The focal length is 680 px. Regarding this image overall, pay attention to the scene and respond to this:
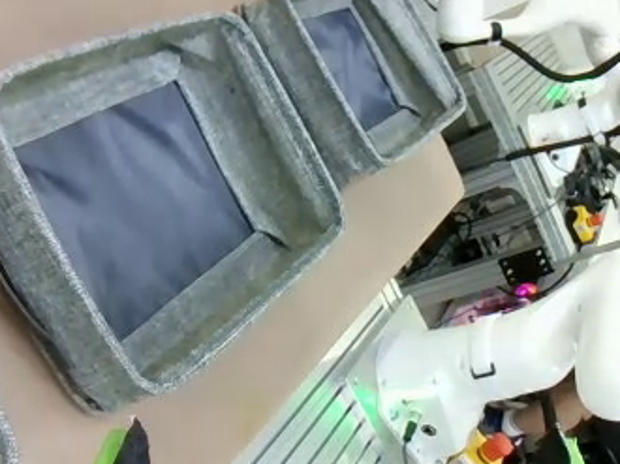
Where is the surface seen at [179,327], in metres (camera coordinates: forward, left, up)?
(0.509, 0.099, -0.072)

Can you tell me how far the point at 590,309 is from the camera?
742mm

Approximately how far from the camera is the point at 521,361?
0.781m

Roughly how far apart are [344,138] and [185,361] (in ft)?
1.021

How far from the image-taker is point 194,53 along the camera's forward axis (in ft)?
1.991

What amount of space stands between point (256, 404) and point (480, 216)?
1278 millimetres

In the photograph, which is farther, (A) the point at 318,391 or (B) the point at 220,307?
(A) the point at 318,391

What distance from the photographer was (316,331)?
675 millimetres

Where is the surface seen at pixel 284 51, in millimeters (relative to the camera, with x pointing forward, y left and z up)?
(672, 25, 182)

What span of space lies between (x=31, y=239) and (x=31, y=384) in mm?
101

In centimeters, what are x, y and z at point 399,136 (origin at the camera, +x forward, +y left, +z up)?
(78.7, -10.4, 11.2)

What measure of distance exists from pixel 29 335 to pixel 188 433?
15.5cm

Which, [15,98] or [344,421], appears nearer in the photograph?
[15,98]

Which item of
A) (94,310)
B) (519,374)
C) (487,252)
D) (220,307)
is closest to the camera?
(94,310)

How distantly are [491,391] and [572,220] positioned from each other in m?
0.944

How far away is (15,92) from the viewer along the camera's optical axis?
0.451 metres

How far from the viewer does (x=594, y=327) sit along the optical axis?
28.59 inches

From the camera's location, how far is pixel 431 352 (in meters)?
0.840

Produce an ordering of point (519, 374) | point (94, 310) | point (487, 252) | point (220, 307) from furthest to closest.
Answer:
point (487, 252) → point (519, 374) → point (220, 307) → point (94, 310)

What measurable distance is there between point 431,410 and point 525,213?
0.965 metres

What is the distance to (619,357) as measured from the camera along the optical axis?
0.693m

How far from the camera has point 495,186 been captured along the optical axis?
1.623 metres
